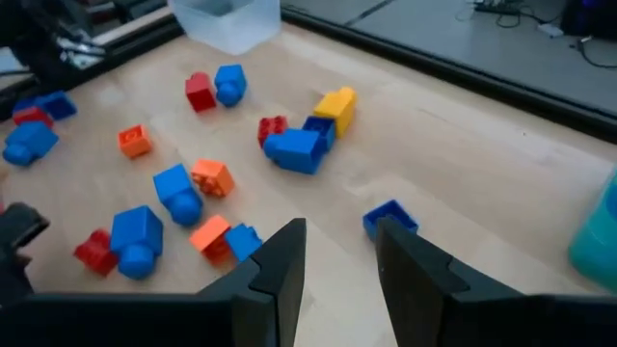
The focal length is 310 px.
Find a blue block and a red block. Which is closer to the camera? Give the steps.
Blue block: at (178, 197), depth ≈ 29.4 cm
Red block: at (198, 87), depth ≈ 41.4 cm
Compare the depths: 29.4 < 41.4
Closer: blue block
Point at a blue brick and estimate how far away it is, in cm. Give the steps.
Position in the image: (243, 240)
Opposite edges: (231, 248), (255, 233)
Size in the image = sqrt((255 - 231)^2 + (248 - 233)^2) = 28 px
Physical size ≈ 2.2 cm
Distance = focal length * physical size / size in the image = 310 * 2.2 / 28 = 24.4 cm
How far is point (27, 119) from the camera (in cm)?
43.8
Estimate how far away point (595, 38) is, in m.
1.809
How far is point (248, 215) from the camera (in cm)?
30.4
